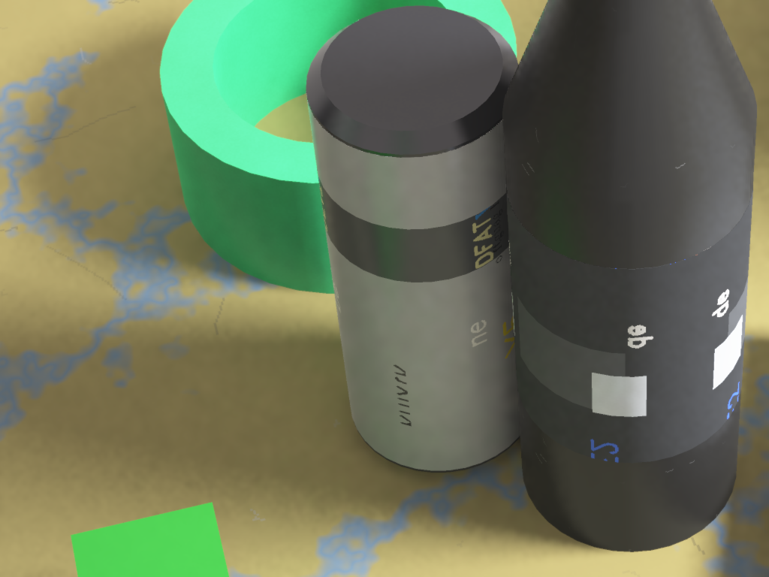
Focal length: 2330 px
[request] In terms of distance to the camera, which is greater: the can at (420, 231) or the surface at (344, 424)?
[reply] The surface at (344, 424)
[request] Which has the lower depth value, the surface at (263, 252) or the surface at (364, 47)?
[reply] The surface at (364, 47)
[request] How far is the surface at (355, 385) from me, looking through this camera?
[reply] 644 mm
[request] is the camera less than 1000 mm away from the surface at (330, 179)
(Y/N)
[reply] Y
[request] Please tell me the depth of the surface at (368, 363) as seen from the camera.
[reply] 627 mm
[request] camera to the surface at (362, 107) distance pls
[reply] 565 mm
